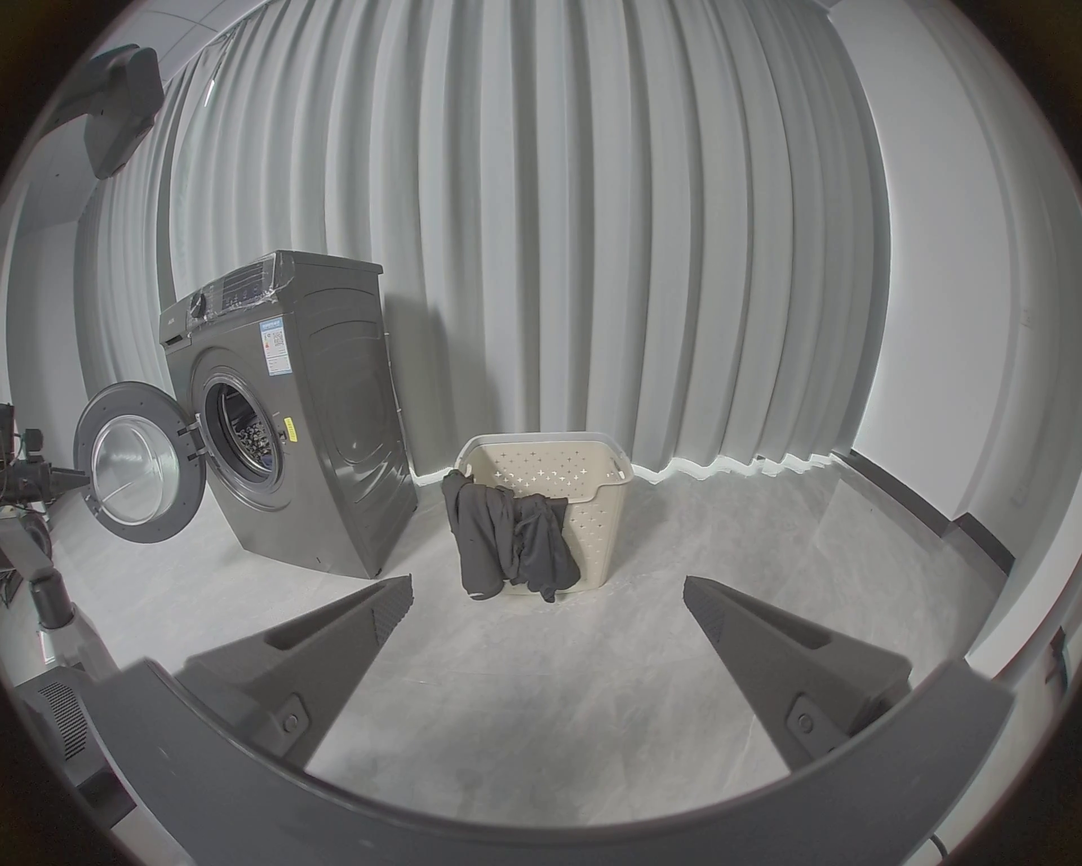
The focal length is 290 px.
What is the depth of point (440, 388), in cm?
108.8
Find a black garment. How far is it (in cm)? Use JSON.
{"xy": [509, 539], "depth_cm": 54.1}
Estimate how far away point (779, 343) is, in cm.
95.0
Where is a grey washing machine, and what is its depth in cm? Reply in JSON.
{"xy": [302, 491], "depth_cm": 57.6}
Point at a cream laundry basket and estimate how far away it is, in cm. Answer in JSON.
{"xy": [584, 470], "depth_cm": 81.8}
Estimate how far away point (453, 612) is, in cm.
65.0
